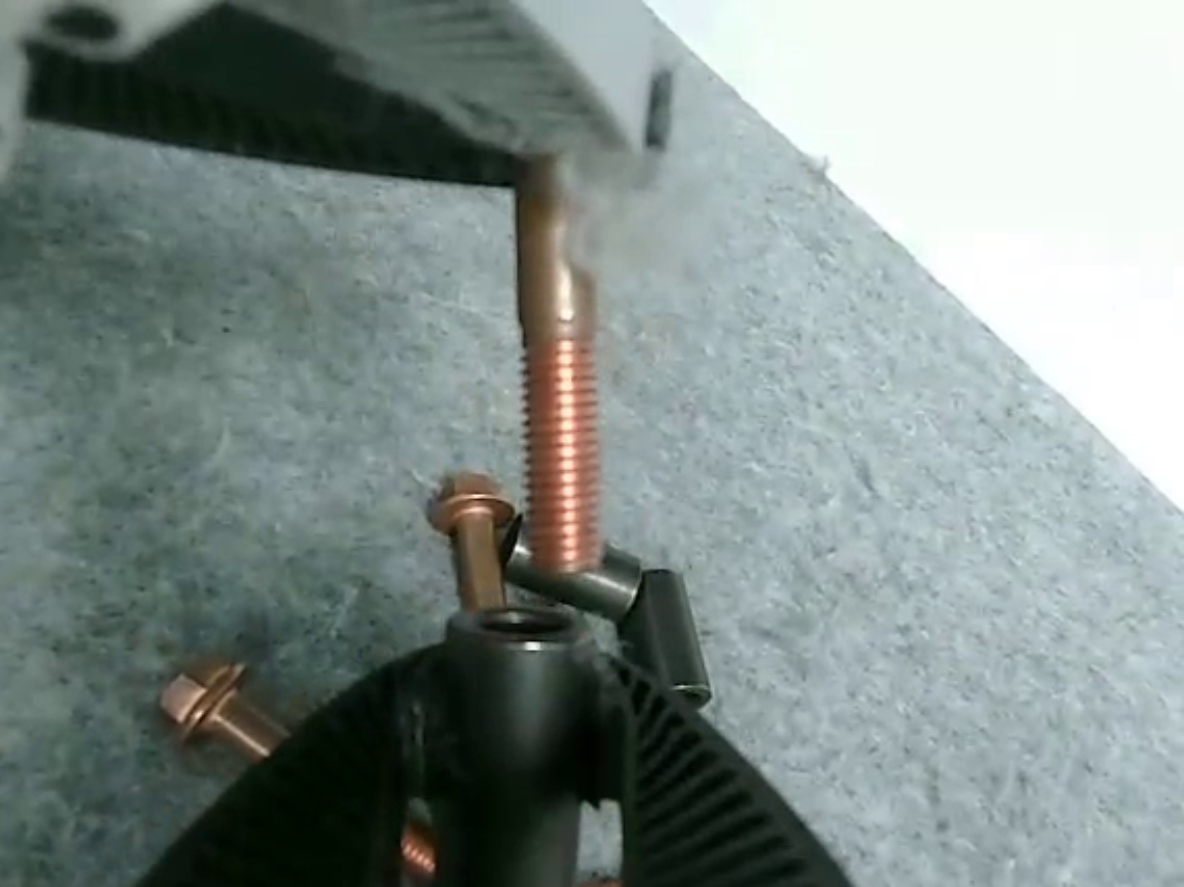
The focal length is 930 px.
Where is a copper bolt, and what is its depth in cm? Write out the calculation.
Position in the image: (557, 296)
Opposite edges: (551, 160), (566, 569)
Size in pixels = √((566 - 551)² + (569 - 160)²) = 409 px
Physical size ≈ 4.8 cm
Distance from the camera = focal length × physical size / size in pixels = 930 × 4.8 / 409 = 10.9 cm
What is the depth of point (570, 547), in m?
0.115
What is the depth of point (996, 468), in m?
0.356
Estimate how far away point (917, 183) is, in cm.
42.8
